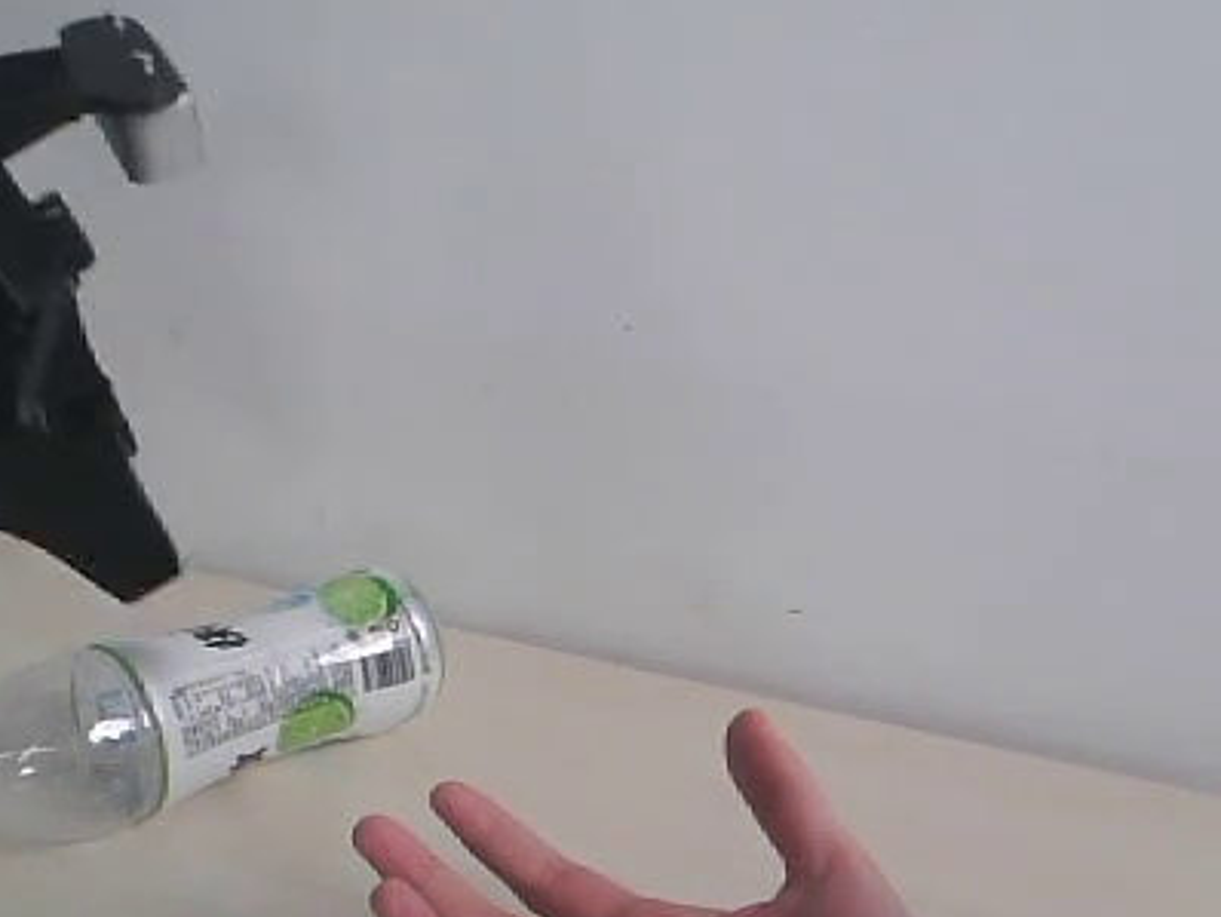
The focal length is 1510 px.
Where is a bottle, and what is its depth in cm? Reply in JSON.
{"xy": [90, 740], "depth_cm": 57.0}
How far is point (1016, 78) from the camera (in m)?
0.593
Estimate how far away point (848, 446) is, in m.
0.684
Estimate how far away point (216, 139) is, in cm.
71.8
